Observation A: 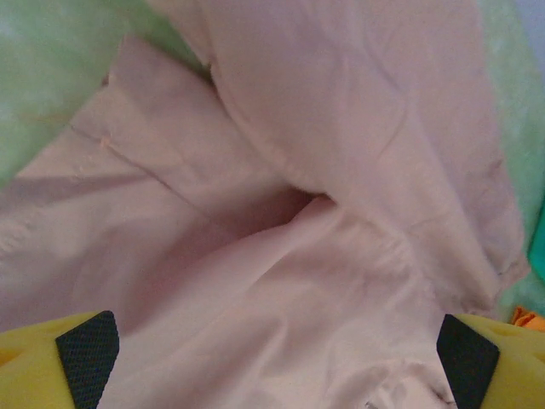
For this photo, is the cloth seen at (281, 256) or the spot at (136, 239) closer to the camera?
the spot at (136, 239)
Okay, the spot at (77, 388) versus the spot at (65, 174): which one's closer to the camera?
the spot at (77, 388)
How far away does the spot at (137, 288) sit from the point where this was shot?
approx. 18.7 cm
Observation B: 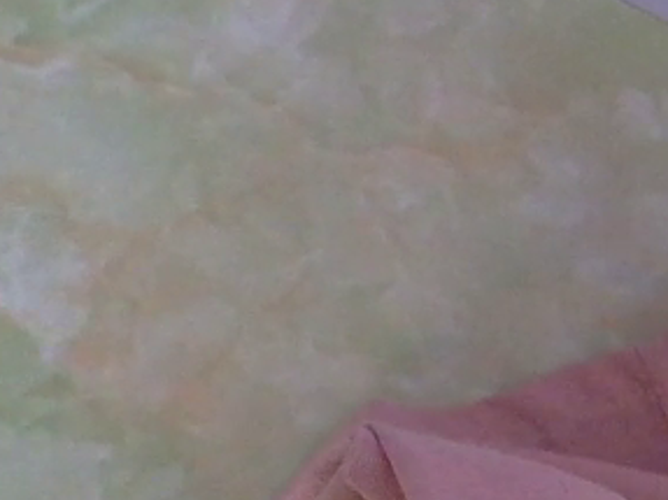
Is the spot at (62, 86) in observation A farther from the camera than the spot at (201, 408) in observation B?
no
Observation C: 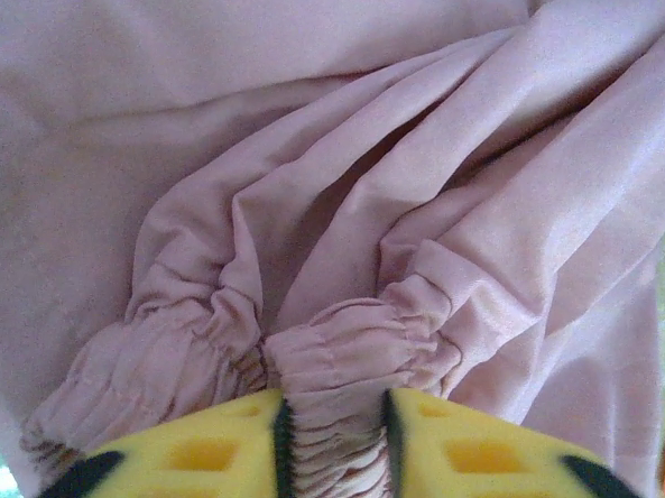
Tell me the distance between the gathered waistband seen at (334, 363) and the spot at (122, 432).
approx. 4.0 cm
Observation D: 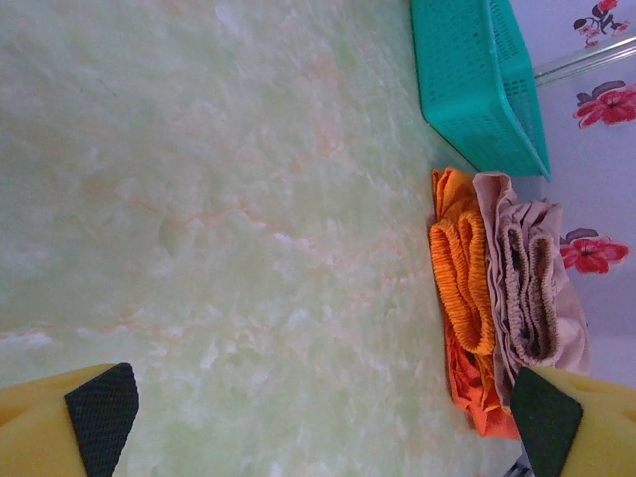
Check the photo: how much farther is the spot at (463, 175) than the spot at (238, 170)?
approx. 26.8 cm
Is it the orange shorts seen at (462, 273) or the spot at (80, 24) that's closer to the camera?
the spot at (80, 24)
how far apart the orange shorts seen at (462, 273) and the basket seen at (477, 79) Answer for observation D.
approx. 22.6 cm
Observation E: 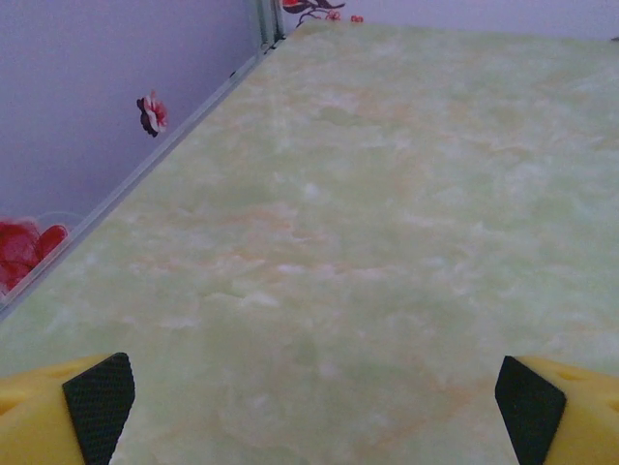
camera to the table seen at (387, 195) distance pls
approx. 26.6 cm
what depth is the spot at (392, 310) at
approx. 20.6 cm
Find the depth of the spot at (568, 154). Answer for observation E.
approx. 28.0 cm
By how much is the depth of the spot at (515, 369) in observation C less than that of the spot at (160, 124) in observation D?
6.6 cm
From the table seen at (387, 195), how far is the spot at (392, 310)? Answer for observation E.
approx. 9.1 cm
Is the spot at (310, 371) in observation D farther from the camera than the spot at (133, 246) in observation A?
yes
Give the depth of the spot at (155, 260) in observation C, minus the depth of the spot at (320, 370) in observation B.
-19.7 cm
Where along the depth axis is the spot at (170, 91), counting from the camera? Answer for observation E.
approx. 39.2 cm
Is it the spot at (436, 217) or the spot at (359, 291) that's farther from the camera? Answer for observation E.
the spot at (436, 217)
